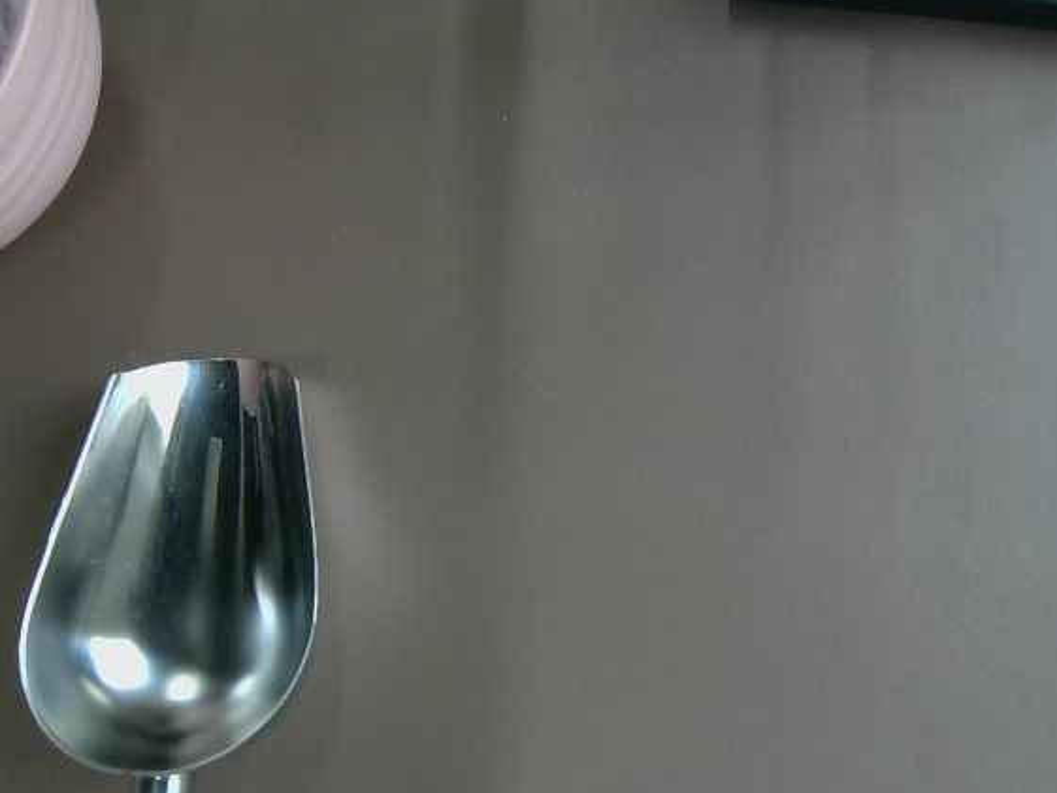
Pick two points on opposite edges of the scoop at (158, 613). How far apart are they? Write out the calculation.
Physical size ≈ 9.5 cm
Opposite edges: (37, 574), (308, 661)
Size in pixels = √((308 - 37)² + (661 - 574)²) = 285 px
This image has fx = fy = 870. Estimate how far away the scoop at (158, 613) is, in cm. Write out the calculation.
Distance from the camera = focal length · physical size / size in pixels = 870 · 9.5 / 285 = 29.0 cm
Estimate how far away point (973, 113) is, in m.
0.343
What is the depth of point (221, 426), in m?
0.314
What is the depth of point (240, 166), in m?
0.342
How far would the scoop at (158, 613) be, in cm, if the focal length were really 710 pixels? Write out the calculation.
Distance from the camera = focal length · physical size / size in pixels = 710 · 9.5 / 285 = 23.7 cm
